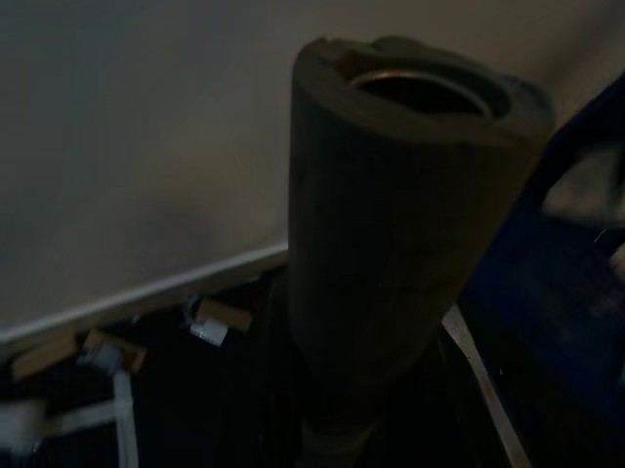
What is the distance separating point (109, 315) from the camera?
2.318 feet

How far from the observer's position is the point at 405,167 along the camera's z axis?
4.7 cm

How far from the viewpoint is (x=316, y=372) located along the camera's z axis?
0.214ft

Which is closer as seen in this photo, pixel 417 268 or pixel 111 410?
pixel 417 268

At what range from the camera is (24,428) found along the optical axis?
0.635 metres

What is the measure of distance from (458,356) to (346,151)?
0.044 m

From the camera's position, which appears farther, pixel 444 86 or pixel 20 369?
pixel 20 369

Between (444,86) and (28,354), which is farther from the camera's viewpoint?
(28,354)

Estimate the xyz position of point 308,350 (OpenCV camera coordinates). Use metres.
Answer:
(-0.001, 0.019, 0.064)

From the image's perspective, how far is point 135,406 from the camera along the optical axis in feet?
2.235

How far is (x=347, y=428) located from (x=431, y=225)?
4.9 cm

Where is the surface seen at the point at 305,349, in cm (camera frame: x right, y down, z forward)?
(-0.2, 1.9, 6.4)

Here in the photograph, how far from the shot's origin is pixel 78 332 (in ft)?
2.362

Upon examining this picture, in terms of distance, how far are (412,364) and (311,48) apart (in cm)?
5.4

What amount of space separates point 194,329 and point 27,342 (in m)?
0.289

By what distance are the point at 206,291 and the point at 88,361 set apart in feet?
0.785

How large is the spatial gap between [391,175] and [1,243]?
1.874 feet

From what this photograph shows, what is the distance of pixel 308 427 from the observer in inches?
3.09

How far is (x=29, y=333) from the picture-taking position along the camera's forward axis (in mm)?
678

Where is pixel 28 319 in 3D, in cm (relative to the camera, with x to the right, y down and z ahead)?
(-47.5, 15.0, 65.4)

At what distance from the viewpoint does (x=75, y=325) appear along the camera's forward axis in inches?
27.46
